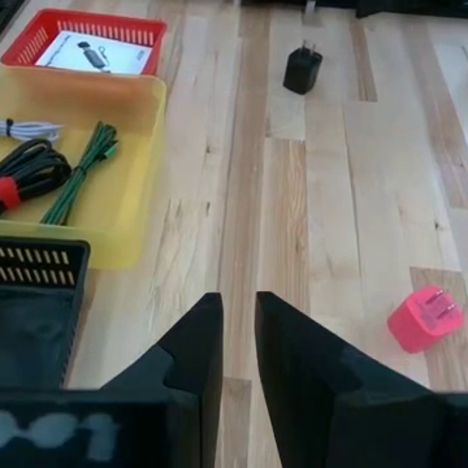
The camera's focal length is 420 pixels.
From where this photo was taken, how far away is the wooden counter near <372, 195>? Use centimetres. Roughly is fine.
Measured from the camera, the wooden counter near <372, 195> is 41 cm away.
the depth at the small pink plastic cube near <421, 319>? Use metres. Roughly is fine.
The small pink plastic cube near <421, 319> appears at a camera distance of 0.30 m.
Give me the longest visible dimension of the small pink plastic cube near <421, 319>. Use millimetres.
Judging from the image, the small pink plastic cube near <421, 319> is about 51 mm long.
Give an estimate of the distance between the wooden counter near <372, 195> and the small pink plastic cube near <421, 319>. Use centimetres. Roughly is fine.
distance from the wooden counter near <372, 195> to the small pink plastic cube near <421, 319> is roughly 15 cm
